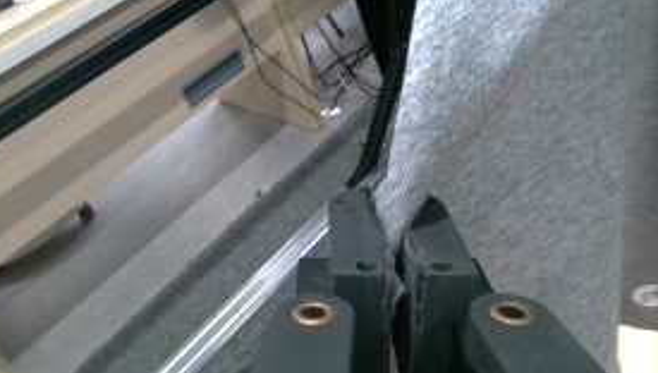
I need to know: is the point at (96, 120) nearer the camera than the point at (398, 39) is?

yes

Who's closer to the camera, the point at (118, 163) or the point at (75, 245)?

the point at (118, 163)

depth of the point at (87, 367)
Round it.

4 feet

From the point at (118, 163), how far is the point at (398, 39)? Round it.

3 feet

